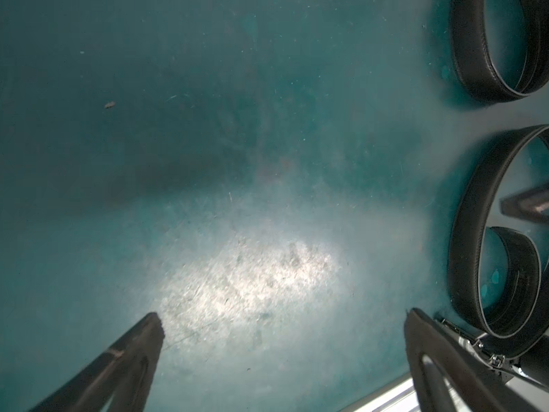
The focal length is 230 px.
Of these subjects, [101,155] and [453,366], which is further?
[101,155]

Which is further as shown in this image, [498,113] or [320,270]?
[498,113]

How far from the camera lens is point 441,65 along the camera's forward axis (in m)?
0.261

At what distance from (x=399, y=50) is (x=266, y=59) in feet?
0.493

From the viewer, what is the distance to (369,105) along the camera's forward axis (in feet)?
0.767

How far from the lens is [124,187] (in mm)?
170

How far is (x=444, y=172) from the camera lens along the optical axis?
27.7cm

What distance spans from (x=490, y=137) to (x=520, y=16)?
15.5cm

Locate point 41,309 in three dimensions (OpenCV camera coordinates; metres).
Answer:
(-0.160, 0.066, 0.160)

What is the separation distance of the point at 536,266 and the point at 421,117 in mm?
262

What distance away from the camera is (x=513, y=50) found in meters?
0.298

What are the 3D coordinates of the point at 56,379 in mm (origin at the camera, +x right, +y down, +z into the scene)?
(-155, 115, 166)

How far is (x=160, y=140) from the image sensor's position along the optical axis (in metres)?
0.175

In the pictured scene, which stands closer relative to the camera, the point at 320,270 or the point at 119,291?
the point at 119,291

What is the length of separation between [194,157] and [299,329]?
0.180 metres

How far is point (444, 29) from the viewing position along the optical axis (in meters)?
0.258

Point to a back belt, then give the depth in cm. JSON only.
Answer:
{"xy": [465, 54], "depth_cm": 25.9}

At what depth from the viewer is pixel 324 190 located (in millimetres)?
225
